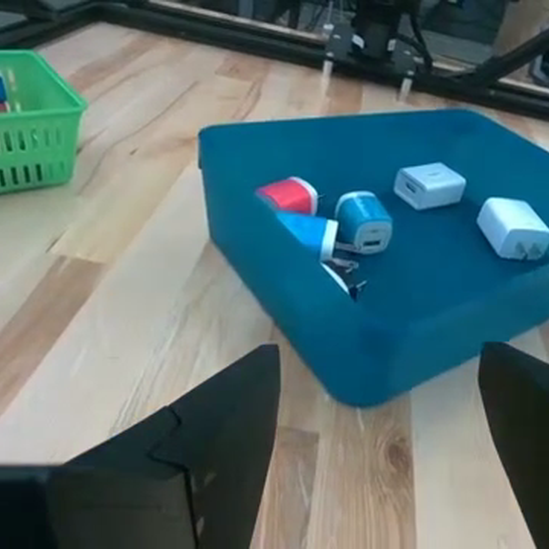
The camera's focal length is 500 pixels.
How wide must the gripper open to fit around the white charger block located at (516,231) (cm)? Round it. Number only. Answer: 6
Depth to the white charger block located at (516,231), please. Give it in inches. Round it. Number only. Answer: 14
